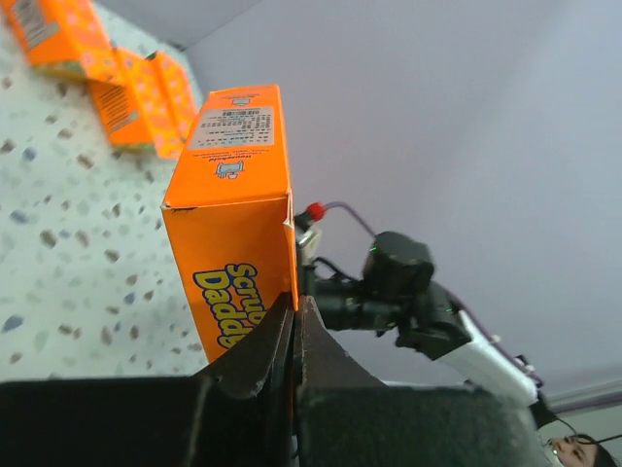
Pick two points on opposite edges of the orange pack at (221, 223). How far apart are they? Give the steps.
True size ~ 3.8 cm
Edges: (168, 230), (292, 216)
Apparent size = sqrt((292 - 168)**2 + (230 - 216)**2) = 125 px
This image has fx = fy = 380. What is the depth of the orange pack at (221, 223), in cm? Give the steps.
Distance = focal length * true size / apparent size = 380 * 3.8 / 125 = 11.6 cm
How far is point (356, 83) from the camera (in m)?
0.808
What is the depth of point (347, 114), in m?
0.819
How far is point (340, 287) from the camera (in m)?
0.425
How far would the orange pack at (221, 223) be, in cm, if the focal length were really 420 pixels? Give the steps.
Distance = focal length * true size / apparent size = 420 * 3.8 / 125 = 12.8 cm
